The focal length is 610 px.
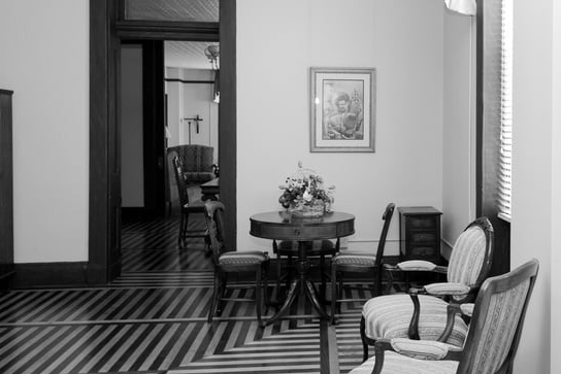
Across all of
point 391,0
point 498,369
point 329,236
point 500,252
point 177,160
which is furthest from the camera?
point 177,160

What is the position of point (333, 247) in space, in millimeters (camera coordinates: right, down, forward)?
(572, 613, 6325)

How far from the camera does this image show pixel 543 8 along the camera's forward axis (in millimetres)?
2659

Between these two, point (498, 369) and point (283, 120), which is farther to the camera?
point (283, 120)

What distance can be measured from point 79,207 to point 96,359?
2.52m

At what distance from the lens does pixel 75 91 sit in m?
6.90

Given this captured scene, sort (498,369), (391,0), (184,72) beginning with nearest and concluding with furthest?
(498,369) < (391,0) < (184,72)

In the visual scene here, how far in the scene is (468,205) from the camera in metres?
5.67

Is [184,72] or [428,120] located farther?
[184,72]

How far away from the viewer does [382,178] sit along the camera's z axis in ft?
22.5

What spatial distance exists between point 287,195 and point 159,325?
5.05ft

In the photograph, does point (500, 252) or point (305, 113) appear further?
point (305, 113)

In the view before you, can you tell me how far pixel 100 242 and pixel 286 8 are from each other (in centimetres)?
322

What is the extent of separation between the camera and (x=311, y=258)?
666cm

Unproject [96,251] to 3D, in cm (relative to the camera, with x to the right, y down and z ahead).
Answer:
(-190, 67, 701)

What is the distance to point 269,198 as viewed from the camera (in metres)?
6.97

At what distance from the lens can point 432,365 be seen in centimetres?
289

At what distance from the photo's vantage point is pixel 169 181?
41.5ft

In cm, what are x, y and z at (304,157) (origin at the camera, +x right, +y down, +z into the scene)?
(30, -35, 691)

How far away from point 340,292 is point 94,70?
3499mm

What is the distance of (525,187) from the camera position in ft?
9.74

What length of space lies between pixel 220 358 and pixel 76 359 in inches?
41.2

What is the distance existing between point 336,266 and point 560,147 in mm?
3095
